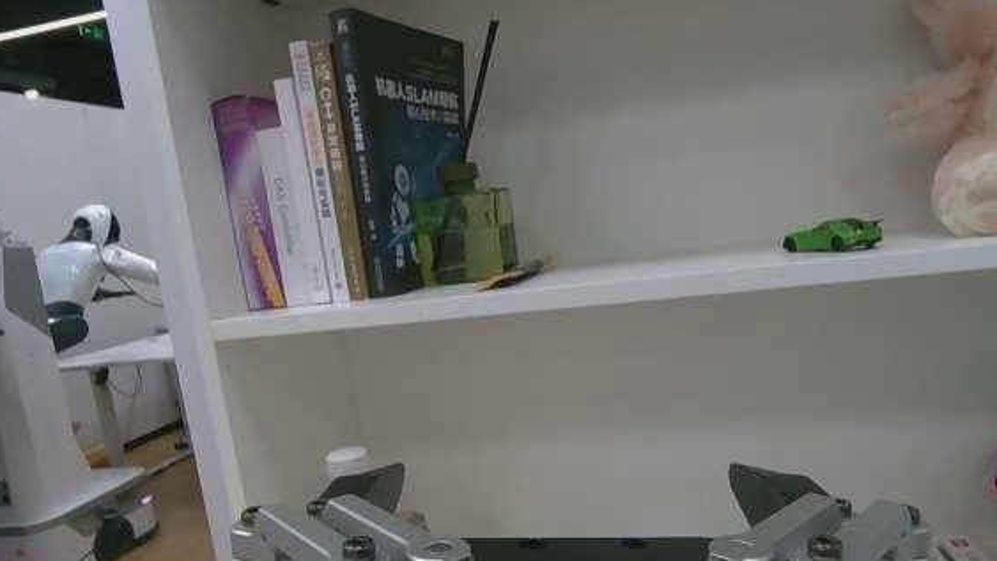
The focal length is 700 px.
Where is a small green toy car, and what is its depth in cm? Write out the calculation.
Pixel: (838, 236)
Opposite edges: (783, 243), (881, 229)
Apparent size = sqrt((881 - 783)^2 + (243 - 229)^2) = 99 px
Actual size: about 7.8 cm
Depth = focal length * actual size / apparent size = 700 * 7.8 / 99 = 55.2 cm
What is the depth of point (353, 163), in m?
0.63
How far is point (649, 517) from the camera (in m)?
0.83
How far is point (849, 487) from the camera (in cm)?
76.9
